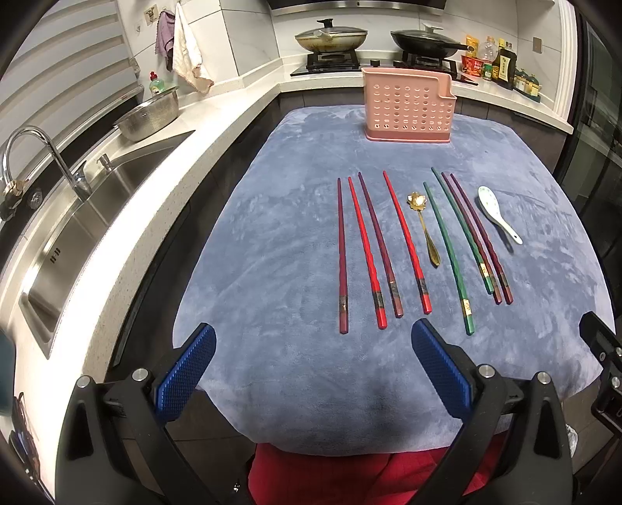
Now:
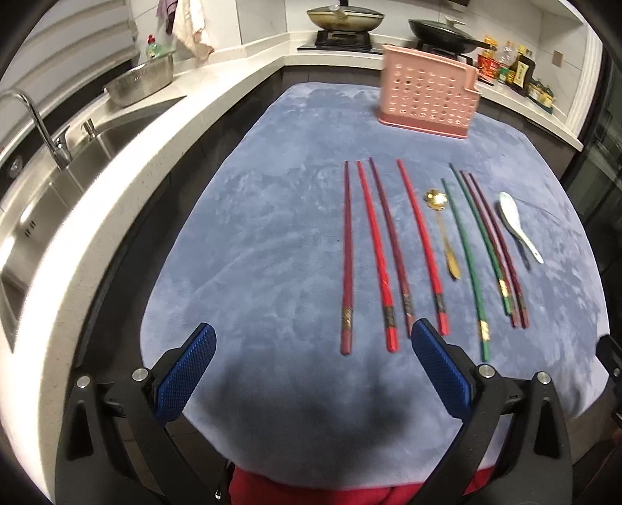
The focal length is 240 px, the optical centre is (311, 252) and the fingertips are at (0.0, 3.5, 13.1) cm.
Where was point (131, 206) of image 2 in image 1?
[160, 229]
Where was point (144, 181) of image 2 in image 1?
[169, 209]
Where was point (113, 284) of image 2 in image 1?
[146, 295]
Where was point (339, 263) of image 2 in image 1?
[335, 262]
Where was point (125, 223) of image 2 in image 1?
[156, 244]
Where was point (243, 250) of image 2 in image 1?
[257, 259]
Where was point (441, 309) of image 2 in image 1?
[424, 292]
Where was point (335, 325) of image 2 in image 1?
[334, 310]
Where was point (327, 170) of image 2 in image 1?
[323, 188]
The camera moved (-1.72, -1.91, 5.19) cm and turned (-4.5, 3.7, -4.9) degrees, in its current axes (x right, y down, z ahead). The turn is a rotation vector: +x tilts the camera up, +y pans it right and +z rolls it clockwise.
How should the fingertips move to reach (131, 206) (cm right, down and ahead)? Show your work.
Match in image 1: (160, 229)
Lens distortion: too large to triangulate
Depth by eye ~ 22.6 cm
Right of the camera ~ -21.8 cm
Down from the camera ~ -5.6 cm
Offset = (right, down, depth) - fingertips = (-21.8, -5.6, 22.6) - (0.0, 3.5, 13.1) = (-21.8, -9.1, 9.5) cm
Between the fingers? no
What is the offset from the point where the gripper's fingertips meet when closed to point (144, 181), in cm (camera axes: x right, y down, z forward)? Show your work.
Match in image 1: (169, 209)
Lens distortion: too large to triangulate
Depth by eye ~ 24.0 cm
Right of the camera ~ -21.2 cm
Down from the camera ~ -8.9 cm
Offset = (right, down, depth) - fingertips = (-21.2, -8.9, 24.0) - (0.0, 3.5, 13.1) = (-21.2, -12.4, 10.9) cm
Between the fingers? no
